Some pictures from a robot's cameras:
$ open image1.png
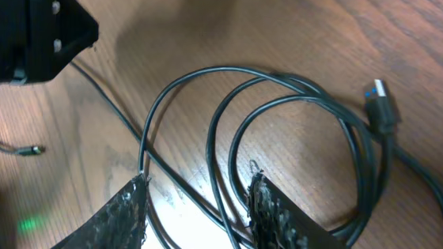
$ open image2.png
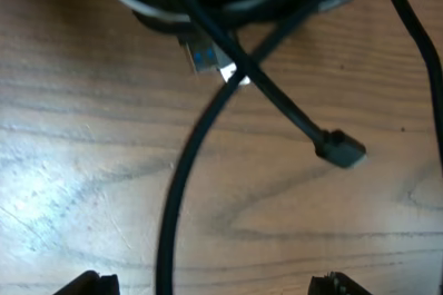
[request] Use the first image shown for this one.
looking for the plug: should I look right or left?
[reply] Right.
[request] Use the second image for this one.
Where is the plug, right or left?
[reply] Right.
